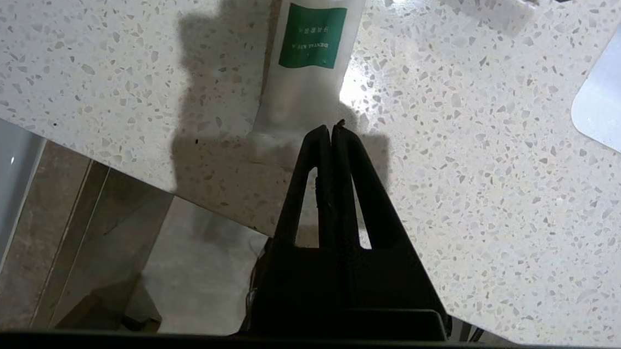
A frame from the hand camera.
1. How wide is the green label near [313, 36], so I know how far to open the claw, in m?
around 0.025 m
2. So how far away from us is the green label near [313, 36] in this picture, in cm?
around 15.7 cm
